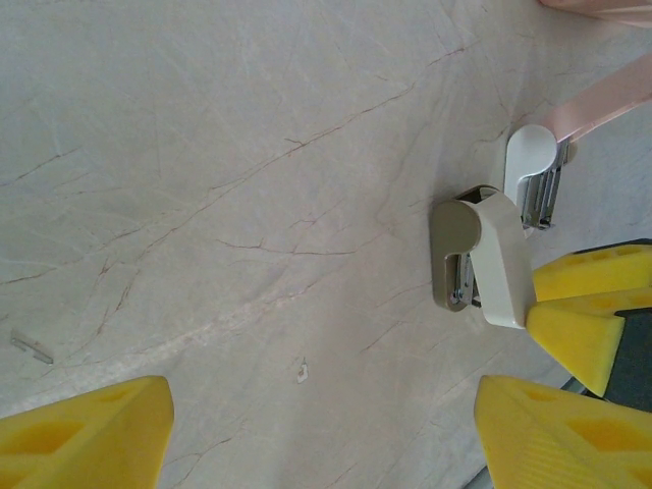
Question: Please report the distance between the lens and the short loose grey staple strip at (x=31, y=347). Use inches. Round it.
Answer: It's roughly 4 inches from the lens.

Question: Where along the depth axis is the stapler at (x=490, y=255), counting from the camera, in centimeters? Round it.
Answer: Looks like 17 centimeters.

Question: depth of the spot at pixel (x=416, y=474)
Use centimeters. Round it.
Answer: 24 centimeters or so.

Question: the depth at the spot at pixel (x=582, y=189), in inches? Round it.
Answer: About 11 inches from the camera.

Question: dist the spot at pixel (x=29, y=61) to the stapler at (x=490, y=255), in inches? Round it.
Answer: Approximately 7 inches.

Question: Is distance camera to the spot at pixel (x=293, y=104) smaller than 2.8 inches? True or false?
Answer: False.

